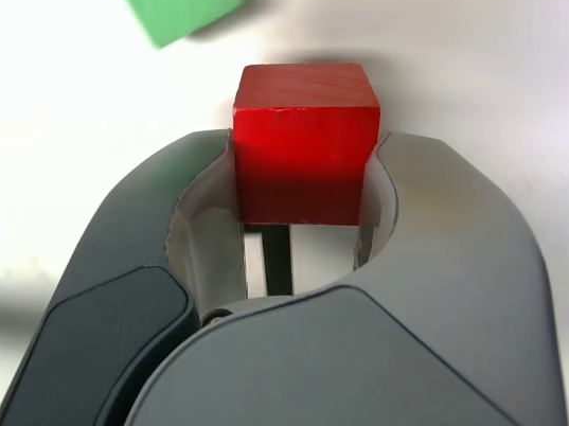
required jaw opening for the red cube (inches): 1.5
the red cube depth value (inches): 4.3
